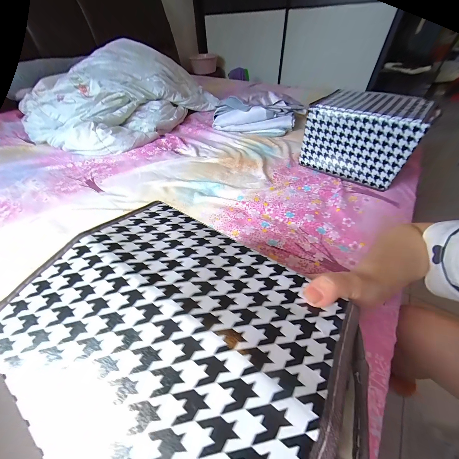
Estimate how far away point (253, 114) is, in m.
0.776
